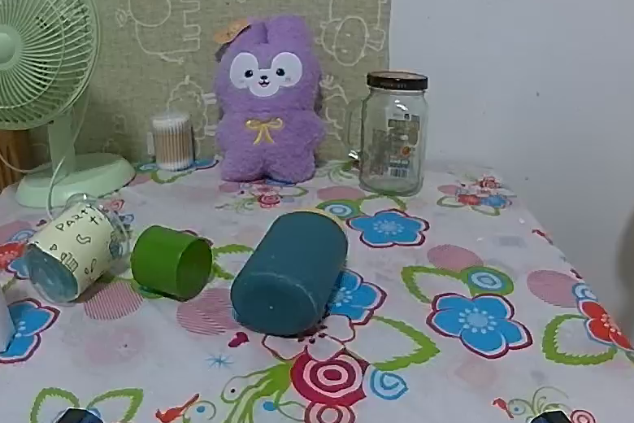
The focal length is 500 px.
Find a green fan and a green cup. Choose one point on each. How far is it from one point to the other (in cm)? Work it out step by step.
Green fan: pixel (18, 37), depth ≈ 43.0 cm
Green cup: pixel (167, 262), depth ≈ 36.8 cm
Offset across the image ≈ 32.4 cm
Depth offset = 43.0 - 36.8 = 6.2 cm
Total distance = √(offset across the image² + depth offset²) = √(32.4² + 6.2²) = 33.0 cm
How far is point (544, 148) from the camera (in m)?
0.700
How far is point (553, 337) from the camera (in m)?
0.345
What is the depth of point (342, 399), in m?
0.294
